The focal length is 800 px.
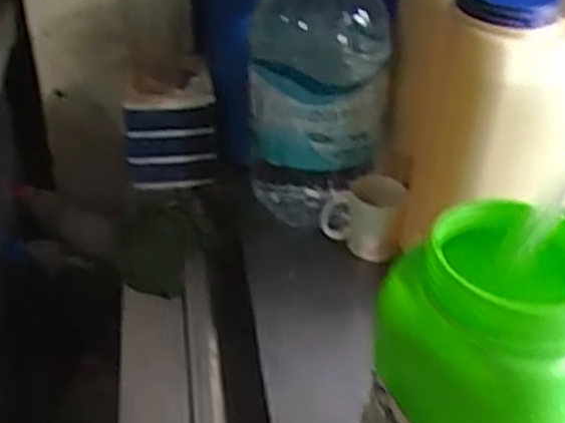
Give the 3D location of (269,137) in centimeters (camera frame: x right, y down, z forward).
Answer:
(-1.8, -10.4, 112.6)

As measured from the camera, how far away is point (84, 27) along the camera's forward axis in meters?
1.266

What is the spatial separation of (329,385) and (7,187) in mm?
773

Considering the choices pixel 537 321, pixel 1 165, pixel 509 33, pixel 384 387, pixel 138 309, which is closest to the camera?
pixel 537 321

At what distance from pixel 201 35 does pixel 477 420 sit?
97.6cm

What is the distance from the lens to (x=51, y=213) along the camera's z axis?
150.5cm

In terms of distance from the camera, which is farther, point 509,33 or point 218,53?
point 218,53

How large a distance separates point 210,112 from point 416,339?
0.775 metres

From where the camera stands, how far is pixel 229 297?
49.43 inches

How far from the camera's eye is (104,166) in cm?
142.4

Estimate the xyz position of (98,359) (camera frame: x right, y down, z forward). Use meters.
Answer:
(-0.315, 0.255, 1.412)

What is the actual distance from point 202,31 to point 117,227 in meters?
0.385

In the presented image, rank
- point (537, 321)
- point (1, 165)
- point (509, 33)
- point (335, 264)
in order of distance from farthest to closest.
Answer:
point (1, 165) → point (335, 264) → point (509, 33) → point (537, 321)

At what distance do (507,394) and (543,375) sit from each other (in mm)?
25

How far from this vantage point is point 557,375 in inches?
18.02

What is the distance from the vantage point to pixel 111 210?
1463 mm

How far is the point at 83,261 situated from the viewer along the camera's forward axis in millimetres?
1479

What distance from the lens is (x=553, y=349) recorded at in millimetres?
456

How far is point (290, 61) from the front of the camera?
1.123 m

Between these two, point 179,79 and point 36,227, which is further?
point 36,227

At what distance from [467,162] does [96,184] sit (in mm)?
685

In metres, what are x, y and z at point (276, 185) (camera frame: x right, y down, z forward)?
(-0.010, -0.043, 1.349)
